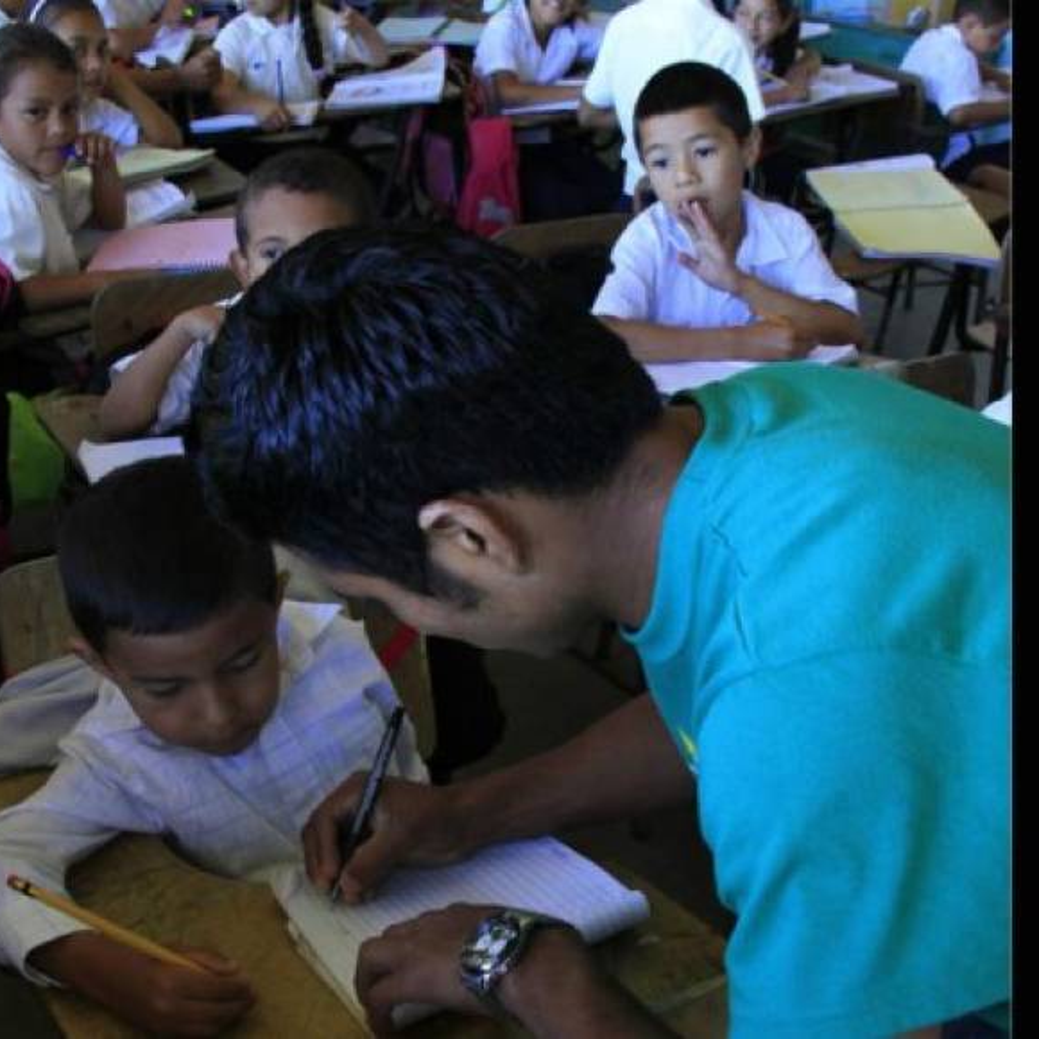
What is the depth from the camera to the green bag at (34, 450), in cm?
249.4
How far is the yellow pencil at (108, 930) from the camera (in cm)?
112.8
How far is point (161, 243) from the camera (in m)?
3.131
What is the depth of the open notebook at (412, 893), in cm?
121.4
